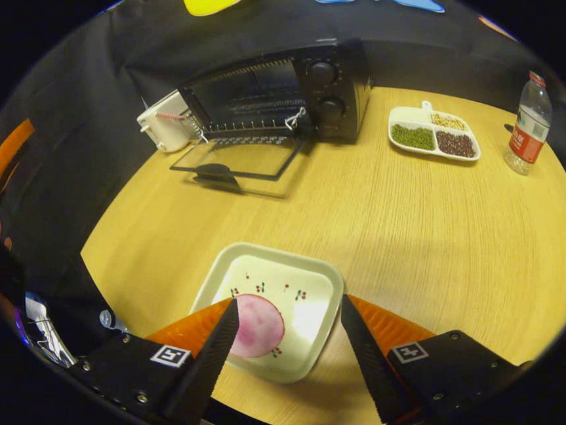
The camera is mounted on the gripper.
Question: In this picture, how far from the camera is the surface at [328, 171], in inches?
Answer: Approx. 11.5 in.

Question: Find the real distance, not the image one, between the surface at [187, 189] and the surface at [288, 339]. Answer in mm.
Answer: Approx. 338 mm.

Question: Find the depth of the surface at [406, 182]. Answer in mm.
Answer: Approx. 237 mm.

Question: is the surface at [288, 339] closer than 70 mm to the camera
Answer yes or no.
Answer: No.

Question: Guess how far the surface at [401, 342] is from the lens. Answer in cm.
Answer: Approx. 7.2 cm.

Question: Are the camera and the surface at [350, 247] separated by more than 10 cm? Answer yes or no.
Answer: Yes.

